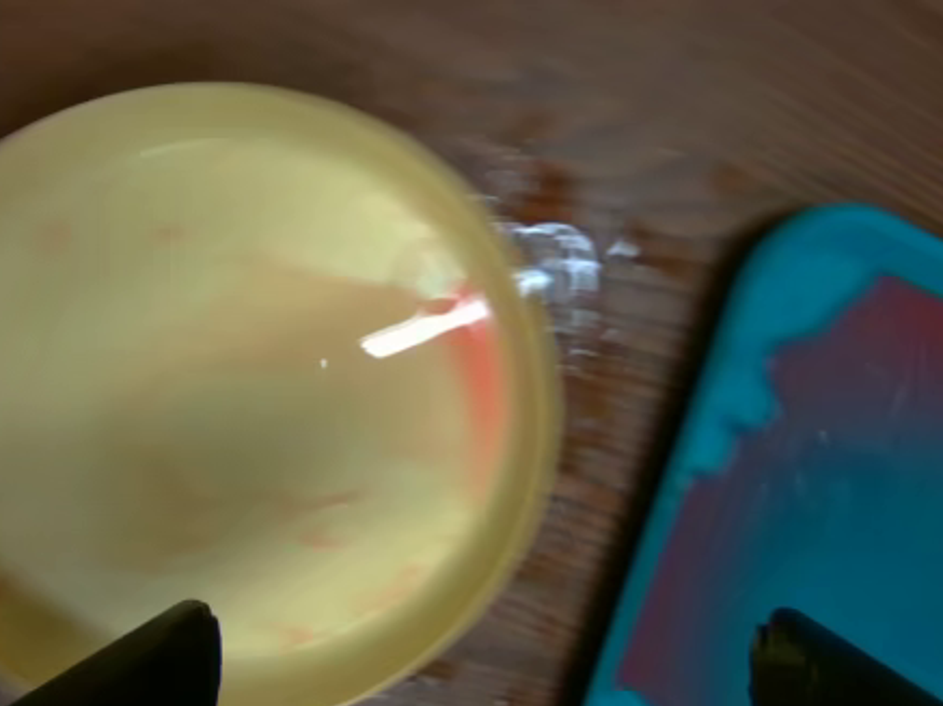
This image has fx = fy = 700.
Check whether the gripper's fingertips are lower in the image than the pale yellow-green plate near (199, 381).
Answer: Yes.
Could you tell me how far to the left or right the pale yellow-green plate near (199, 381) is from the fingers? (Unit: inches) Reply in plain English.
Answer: The left/right gap between the gripper fingers and the pale yellow-green plate near (199, 381) measures 3.4 inches to the left.
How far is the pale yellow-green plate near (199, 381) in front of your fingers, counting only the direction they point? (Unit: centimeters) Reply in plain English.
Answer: In the gripper's forward direction, the gap from the tips to the pale yellow-green plate near (199, 381) measures 11.9 centimeters.
